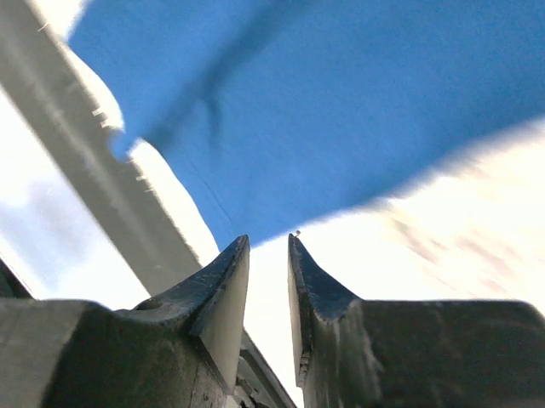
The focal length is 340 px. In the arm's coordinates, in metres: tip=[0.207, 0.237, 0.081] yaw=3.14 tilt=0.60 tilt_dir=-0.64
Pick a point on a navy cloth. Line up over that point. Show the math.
Navy cloth: pixel (288, 110)
Spot straight below the gripper: (327, 182)
Error right in the picture ≈ -0.026 m
Error up in the picture ≈ 0.040 m
Picture right, in the arm's axes = (cos(yaw), sin(yaw)) = (cos(3.14), sin(3.14)) = (-1.000, 0.002)
Picture up, in the arm's axes = (-sin(yaw), cos(yaw)) = (-0.002, -1.000)
Move = error right × picture right + error up × picture up = -0.026 × (-1.000, 0.002) + 0.040 × (-0.002, -1.000) = (0.026, -0.040) m
New position = tip + move = (0.207, 0.237) + (0.026, -0.040) = (0.233, 0.197) m
Distance to move = √(0.026² + (-0.040)²) = 0.048 m
Already lined up (within 0.02 m)? 0.048 ≥ 0.02, so no
